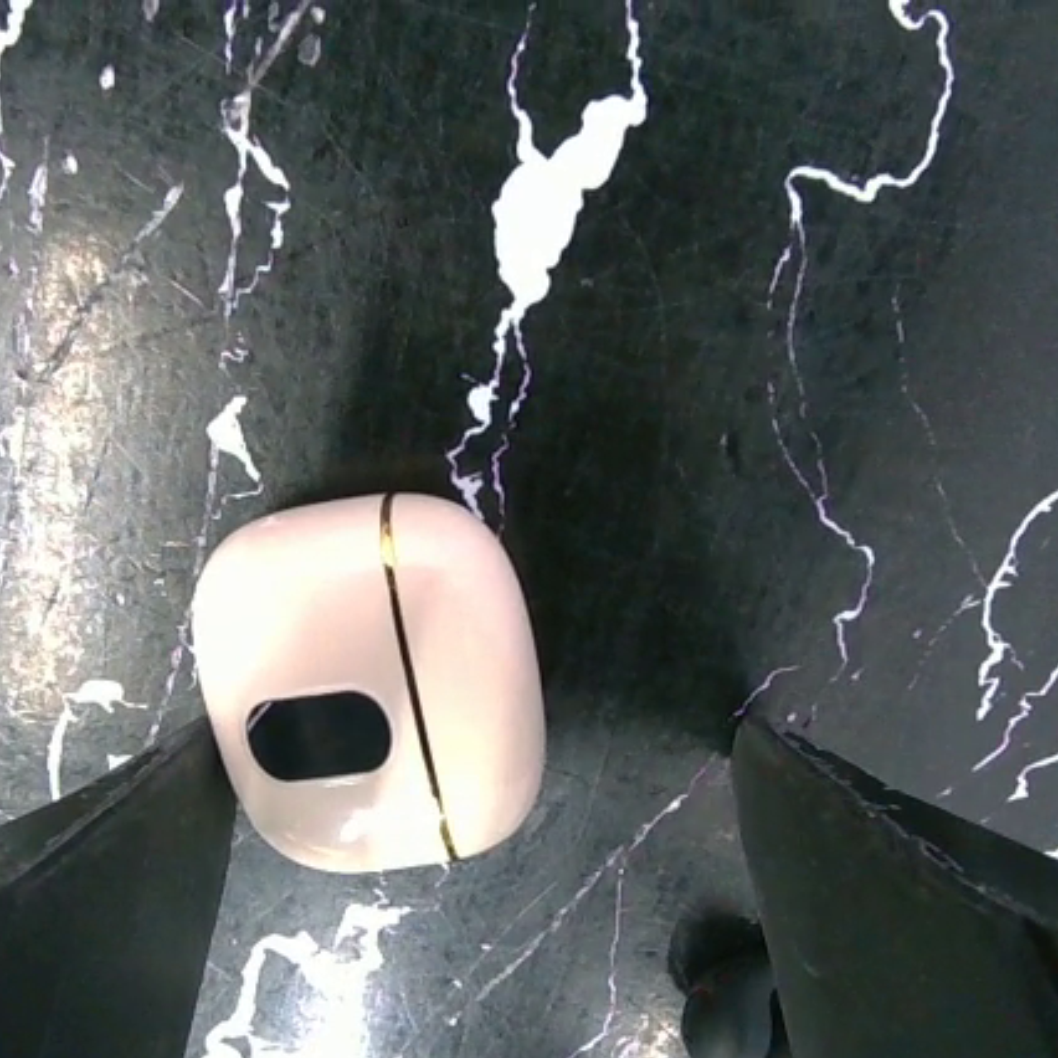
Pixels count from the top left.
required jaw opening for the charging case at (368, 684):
43 mm.
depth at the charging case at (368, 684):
122 mm.
